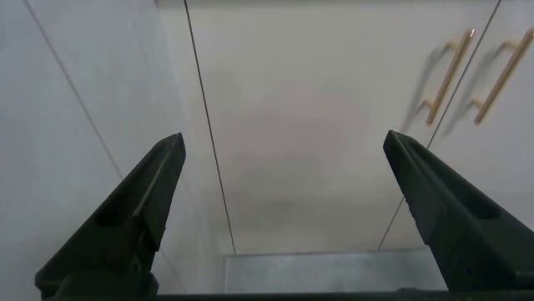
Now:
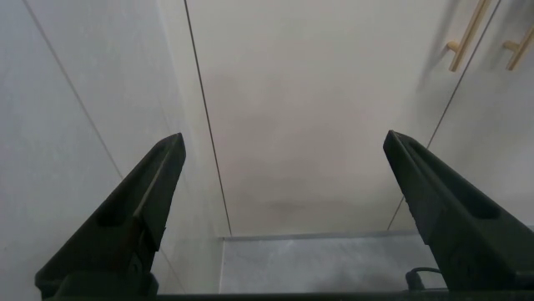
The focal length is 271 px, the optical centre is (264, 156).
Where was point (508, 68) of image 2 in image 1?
[476, 120]
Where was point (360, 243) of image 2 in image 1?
[355, 259]
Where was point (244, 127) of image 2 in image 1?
[247, 165]
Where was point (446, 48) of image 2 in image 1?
[423, 104]
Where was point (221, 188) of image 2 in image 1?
[226, 214]
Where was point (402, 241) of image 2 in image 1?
[394, 256]
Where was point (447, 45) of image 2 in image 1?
[424, 102]
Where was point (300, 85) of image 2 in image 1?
[296, 132]
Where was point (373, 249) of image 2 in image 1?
[366, 265]
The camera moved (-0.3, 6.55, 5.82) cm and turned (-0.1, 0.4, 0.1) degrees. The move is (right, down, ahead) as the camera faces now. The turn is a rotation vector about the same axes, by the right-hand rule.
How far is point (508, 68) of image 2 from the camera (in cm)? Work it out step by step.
Match in image 1: (476, 120)
Lens distortion: too large to triangulate
Depth ≈ 37.6 cm
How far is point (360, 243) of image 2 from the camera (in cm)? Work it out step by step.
Match in image 1: (355, 259)
Lens distortion: small
Corrected for the turn = (355, 259) rotated by (0.1, -0.4, -0.1) degrees = (353, 258)
Disparity in y = 258 - 243 = 15 px
Pixels from centre = 258 - 156 = 102 px
Depth = (focal length × move down - pixels from centre × move ahead) / disparity = (271 × 6.55 - 102 × 5.82) / 15 = (1775.05 - 593.64) / 15 = 1181.41 / 15 = 78.8 cm
